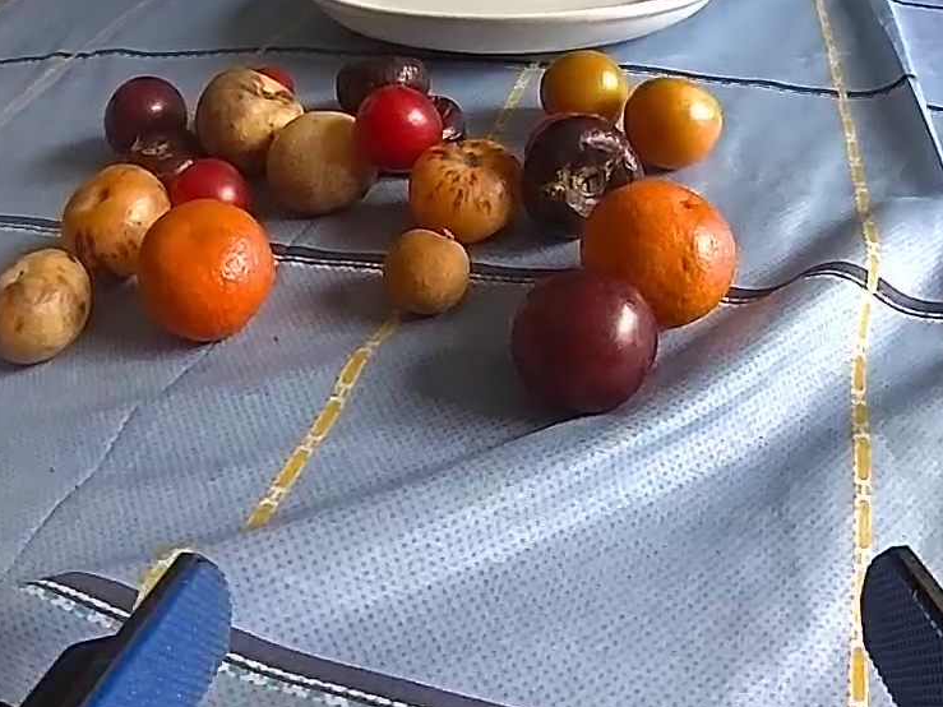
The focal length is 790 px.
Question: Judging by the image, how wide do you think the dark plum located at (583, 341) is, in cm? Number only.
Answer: 4.0

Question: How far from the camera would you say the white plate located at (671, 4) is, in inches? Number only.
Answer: 14.1

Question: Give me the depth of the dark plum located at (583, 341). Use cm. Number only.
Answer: 20.4

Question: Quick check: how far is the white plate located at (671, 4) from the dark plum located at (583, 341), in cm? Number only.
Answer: 23.1

